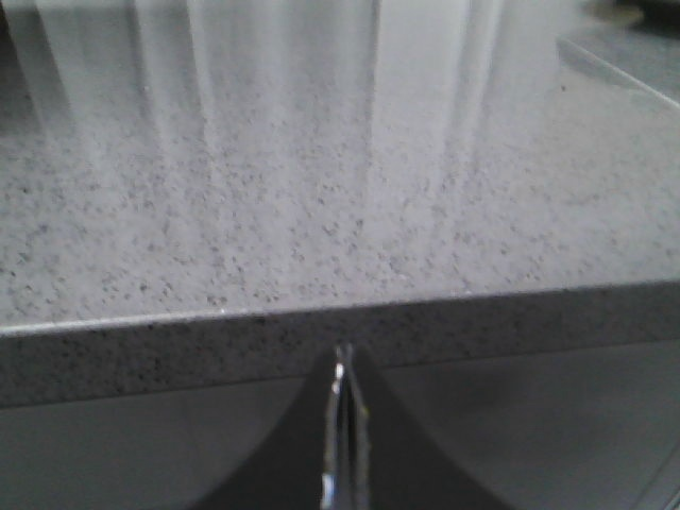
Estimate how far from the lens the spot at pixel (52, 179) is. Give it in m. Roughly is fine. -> 0.26 m
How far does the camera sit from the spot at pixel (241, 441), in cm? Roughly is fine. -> 24 cm
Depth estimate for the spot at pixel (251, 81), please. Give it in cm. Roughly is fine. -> 38 cm
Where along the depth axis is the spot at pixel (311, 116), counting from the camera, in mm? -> 339 mm
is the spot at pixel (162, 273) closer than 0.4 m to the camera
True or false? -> true
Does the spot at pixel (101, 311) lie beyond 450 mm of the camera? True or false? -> false
